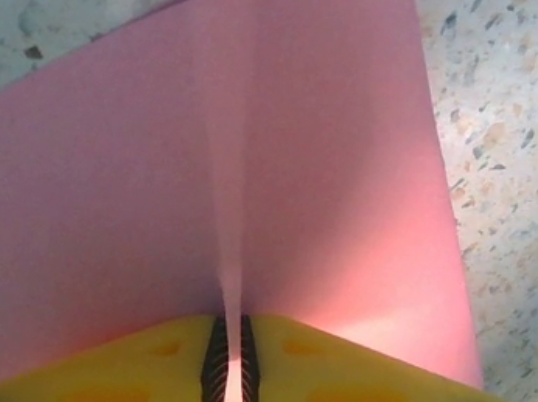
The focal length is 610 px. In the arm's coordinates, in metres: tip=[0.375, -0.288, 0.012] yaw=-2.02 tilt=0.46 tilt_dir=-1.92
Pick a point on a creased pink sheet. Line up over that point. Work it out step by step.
Creased pink sheet: pixel (238, 143)
Going straight down, the gripper lands at: (230, 340)
Gap right in the picture ~ 0.001 m
Gap up in the picture ~ 0.034 m
Picture right, in the arm's axes = (cos(yaw), sin(yaw)) = (cos(-2.02), sin(-2.02)) = (-0.434, -0.901)
Picture up, in the arm's axes = (-sin(yaw), cos(yaw)) = (0.901, -0.434)
Move = gap right * picture right + gap up * picture up = 0.001 * (-0.434, -0.901) + 0.034 * (0.901, -0.434) = (0.030, -0.016) m
Goal = tip + move = (0.375, -0.288) + (0.030, -0.016) = (0.405, -0.304) m
Distance to move = sqrt(0.030**2 + (-0.016)**2) = 0.034 m
Lined up already (within 0.02 m)? 0.034 >= 0.02, so no
